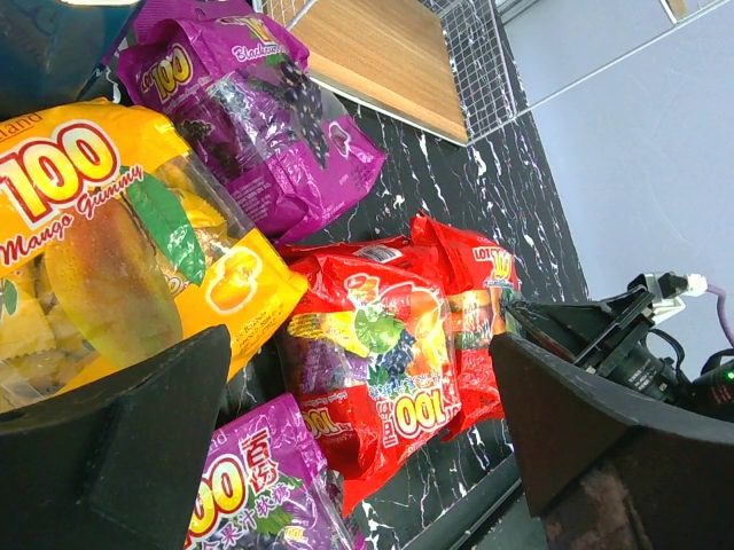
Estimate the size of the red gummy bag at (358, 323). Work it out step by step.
Real size ≈ 14.1 cm
Opposite edges: (327, 253), (414, 450)
Size in pixels = √((414 - 327)² + (450 - 253)²) = 215 px
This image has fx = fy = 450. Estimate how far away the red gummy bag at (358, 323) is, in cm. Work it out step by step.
Depth = focal length · real size / size in pixels = 450 · 14.1 / 215 = 29.5 cm
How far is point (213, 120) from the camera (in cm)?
25.8
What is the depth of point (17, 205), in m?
0.18
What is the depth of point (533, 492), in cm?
11.3
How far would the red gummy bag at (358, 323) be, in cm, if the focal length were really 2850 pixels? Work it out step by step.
Depth = focal length · real size / size in pixels = 2850 · 14.1 / 215 = 186.9 cm
